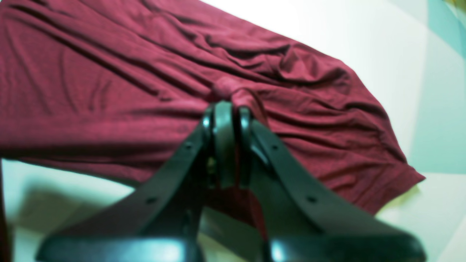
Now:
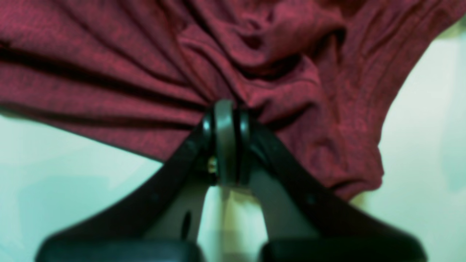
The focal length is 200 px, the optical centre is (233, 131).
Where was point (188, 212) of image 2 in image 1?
on the gripper
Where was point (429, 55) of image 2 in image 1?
[382, 214]
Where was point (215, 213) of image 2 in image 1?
out of view
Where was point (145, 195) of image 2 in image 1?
on the gripper
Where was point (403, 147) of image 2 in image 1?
out of view
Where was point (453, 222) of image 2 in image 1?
out of view
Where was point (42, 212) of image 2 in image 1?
out of view
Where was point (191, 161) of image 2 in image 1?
on the gripper
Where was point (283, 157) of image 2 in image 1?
on the gripper
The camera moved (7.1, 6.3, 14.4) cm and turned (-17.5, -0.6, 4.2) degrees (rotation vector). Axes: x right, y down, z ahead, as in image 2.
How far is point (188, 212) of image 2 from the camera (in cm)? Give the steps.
In image 1: it moves with the camera, so can't triangulate
Estimated depth: about 7.2 cm
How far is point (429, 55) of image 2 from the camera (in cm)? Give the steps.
In image 1: (382, 214)
Lens distortion: small
Without the rotation = (382, 214) rotated by (17.5, 0.6, -4.2) degrees = (378, 139)
Disparity in y = 139 - 55 = 84 px
Pixels from centre = 139 - 131 = 8 px
Depth = (focal length * move down - pixels from centre * move ahead) / disparity = (200 * 6.3 - 8 * 14.4) / 84 = (1260 - 115.2) / 84 = 1144.8 / 84 = 13.6 cm
